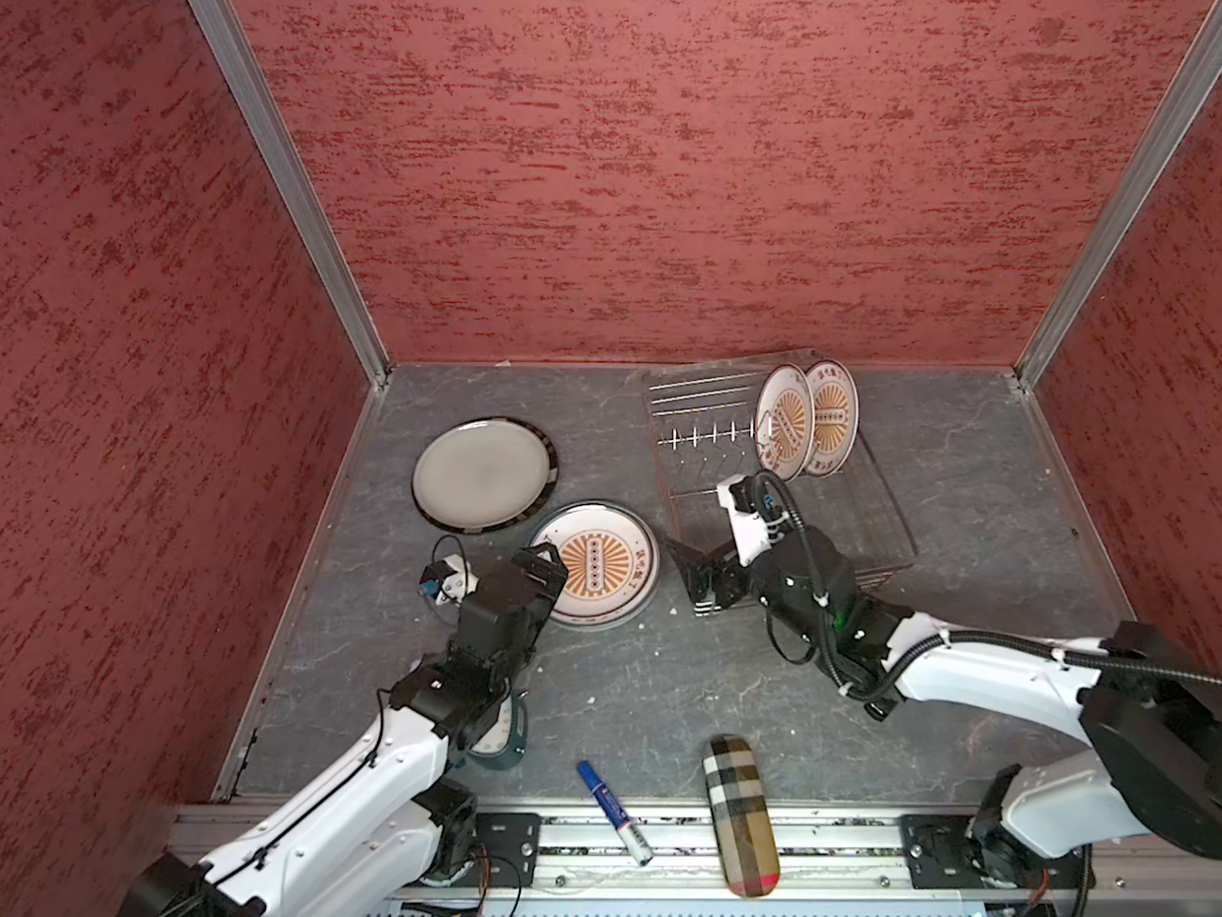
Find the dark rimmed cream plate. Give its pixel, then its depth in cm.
(477, 475), 105.6 cm
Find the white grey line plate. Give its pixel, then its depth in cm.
(489, 473), 105.7 cm
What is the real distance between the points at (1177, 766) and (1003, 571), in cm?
58.9
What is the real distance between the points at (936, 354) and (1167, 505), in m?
0.46
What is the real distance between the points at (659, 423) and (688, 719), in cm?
48.5
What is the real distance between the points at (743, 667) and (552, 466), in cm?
41.8
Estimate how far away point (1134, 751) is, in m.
0.44
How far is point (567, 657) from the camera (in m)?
0.90
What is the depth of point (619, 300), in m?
1.17
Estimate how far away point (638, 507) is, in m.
1.05
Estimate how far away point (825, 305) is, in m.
1.18
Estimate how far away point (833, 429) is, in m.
1.03
